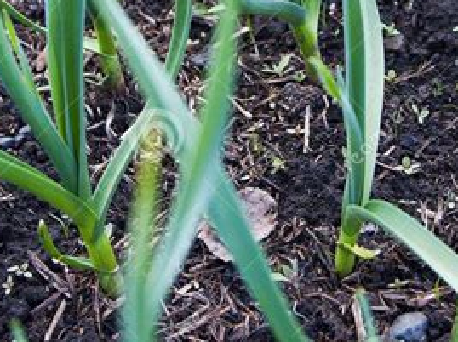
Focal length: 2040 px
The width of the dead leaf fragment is 3 cm.
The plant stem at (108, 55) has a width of 1 cm.
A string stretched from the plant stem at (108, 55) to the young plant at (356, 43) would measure 21 cm.
